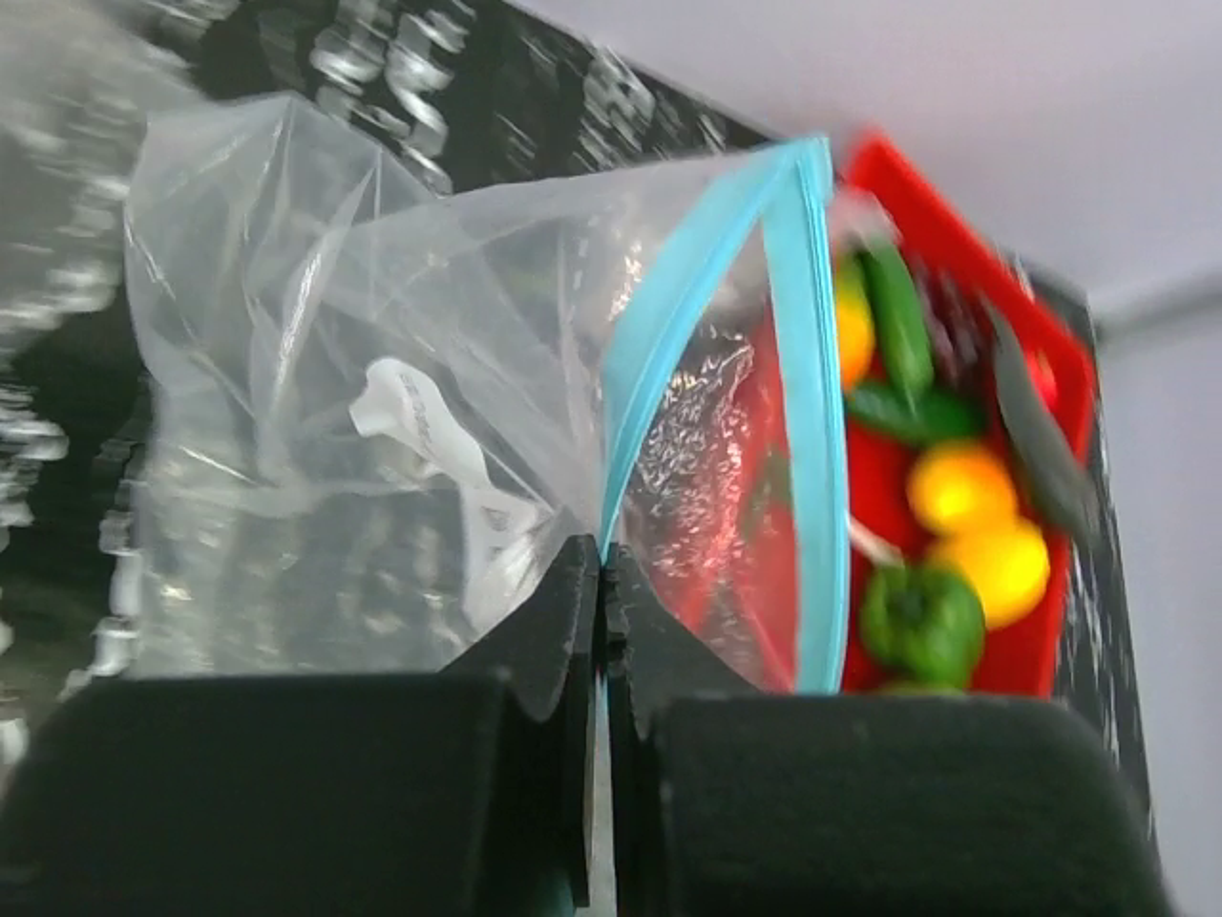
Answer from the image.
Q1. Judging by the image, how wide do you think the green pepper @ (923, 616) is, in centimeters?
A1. It measures about 7.7 cm.

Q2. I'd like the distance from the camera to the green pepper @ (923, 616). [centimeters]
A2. I'd say 46.9 cm.

